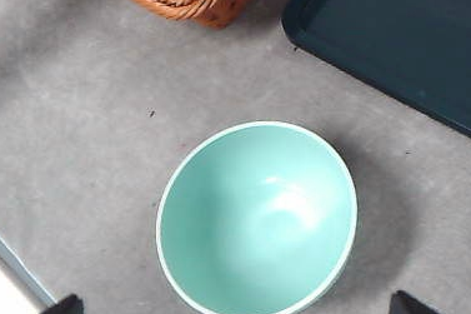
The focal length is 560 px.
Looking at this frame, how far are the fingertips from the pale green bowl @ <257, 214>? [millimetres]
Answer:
Approximately 244 mm.
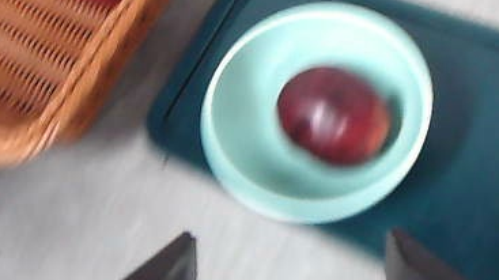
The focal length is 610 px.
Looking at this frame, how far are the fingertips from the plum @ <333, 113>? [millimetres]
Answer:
Approximately 192 mm.
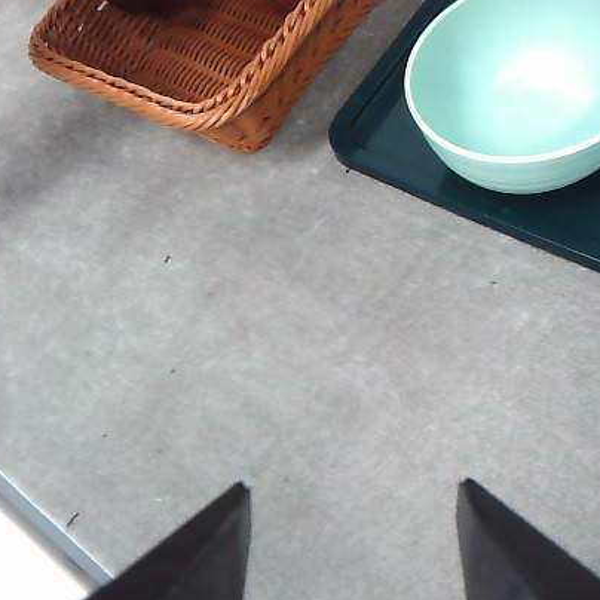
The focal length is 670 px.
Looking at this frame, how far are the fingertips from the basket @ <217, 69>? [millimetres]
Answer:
Approximately 406 mm.
